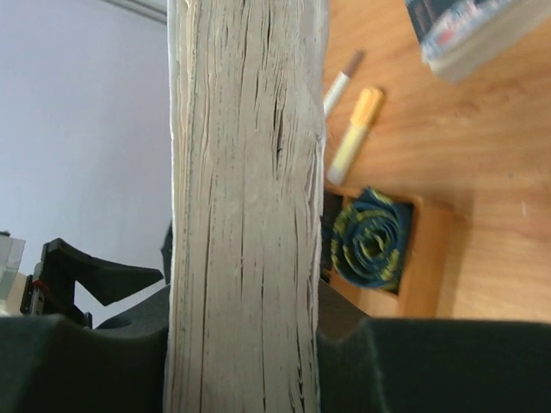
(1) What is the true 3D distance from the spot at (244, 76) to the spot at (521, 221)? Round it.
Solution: 29 centimeters
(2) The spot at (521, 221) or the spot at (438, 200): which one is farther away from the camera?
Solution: the spot at (438, 200)
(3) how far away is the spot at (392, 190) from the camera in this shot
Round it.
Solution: 39 centimeters
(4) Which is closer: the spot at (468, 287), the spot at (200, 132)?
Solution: the spot at (200, 132)
